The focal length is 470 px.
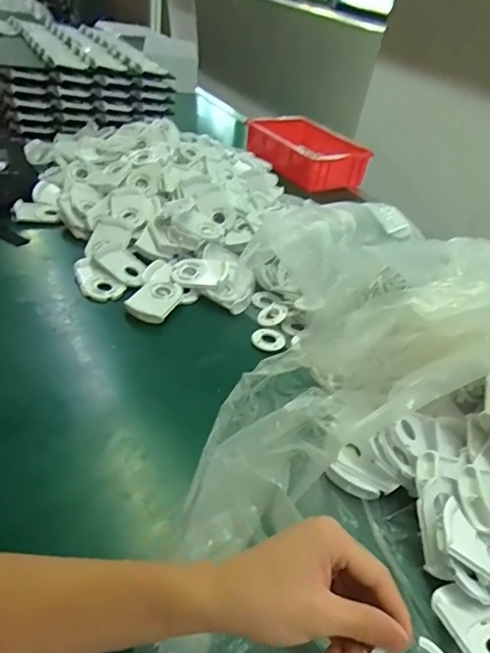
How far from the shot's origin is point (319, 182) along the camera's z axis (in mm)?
1148

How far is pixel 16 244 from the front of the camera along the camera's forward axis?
760 mm

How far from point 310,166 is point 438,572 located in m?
0.937

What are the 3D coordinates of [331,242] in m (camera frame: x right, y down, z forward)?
(0.124, -0.119, 0.666)

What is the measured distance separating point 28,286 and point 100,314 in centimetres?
13.0

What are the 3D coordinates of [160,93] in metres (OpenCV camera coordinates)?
(-0.204, -0.569, 1.168)

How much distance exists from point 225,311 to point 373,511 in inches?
13.99

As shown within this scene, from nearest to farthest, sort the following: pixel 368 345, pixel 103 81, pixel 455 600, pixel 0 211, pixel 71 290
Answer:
pixel 455 600, pixel 368 345, pixel 71 290, pixel 0 211, pixel 103 81

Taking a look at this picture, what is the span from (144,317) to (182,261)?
13.3 cm

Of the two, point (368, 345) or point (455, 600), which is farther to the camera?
point (368, 345)

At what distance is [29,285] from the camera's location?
2.243ft

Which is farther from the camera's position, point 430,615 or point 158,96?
point 158,96

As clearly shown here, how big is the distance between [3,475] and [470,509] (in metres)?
0.419

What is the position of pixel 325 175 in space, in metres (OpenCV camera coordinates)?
(0.202, -0.373, 1.163)

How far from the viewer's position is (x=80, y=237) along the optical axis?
0.777 meters

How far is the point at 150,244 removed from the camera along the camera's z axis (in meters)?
0.744

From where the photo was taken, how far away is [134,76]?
1.126 meters

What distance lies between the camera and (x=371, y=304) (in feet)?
1.647

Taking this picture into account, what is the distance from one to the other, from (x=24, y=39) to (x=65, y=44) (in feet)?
0.319

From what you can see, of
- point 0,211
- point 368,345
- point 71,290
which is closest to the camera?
point 368,345

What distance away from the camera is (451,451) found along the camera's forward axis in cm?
47.3

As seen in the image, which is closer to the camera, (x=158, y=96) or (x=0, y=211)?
(x=0, y=211)

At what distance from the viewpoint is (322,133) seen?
1402 millimetres
